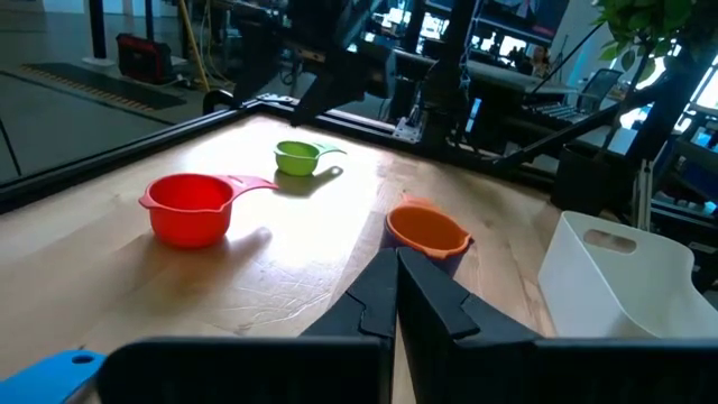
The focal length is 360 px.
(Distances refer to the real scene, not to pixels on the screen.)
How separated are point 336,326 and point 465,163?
73.6 centimetres

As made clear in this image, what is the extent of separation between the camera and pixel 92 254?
0.313 metres

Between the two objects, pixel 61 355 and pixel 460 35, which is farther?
pixel 460 35

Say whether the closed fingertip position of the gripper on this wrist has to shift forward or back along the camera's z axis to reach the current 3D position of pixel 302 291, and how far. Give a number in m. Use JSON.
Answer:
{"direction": "forward", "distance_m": 0.219}

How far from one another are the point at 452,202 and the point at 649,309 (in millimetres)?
280

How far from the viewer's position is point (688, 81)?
58.2 centimetres

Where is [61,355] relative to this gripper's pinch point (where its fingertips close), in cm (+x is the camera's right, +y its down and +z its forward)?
(-19.0, 7.0, 10.6)

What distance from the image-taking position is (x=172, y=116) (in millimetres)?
3250

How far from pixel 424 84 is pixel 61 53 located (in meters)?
5.155

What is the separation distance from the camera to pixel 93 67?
4.113 meters

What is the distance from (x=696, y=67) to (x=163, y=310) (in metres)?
0.785

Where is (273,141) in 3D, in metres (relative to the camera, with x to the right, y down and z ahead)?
(-0.161, -0.116, 0.659)

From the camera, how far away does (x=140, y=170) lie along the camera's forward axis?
462 mm

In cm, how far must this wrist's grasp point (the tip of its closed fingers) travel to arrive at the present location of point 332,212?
36.3

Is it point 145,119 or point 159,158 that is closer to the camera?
point 159,158

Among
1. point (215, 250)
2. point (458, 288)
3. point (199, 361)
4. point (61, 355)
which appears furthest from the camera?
point (215, 250)

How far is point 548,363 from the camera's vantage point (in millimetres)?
35

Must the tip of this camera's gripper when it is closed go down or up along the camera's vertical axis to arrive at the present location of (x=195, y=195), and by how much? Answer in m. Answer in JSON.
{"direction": "up", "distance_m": 0.029}

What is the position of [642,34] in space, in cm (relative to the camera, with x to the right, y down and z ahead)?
(39.9, -24.4, 51.2)

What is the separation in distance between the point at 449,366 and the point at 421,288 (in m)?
0.019

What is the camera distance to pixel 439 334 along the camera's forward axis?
0.066 meters

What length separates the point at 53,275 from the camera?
0.284 m

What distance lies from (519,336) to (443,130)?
716mm

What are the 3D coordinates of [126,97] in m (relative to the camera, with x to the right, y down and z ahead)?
(-2.271, -1.048, 3.463)

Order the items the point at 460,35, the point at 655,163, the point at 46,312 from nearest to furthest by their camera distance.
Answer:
the point at 46,312 < the point at 460,35 < the point at 655,163

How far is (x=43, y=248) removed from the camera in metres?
0.306

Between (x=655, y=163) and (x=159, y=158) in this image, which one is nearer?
(x=159, y=158)
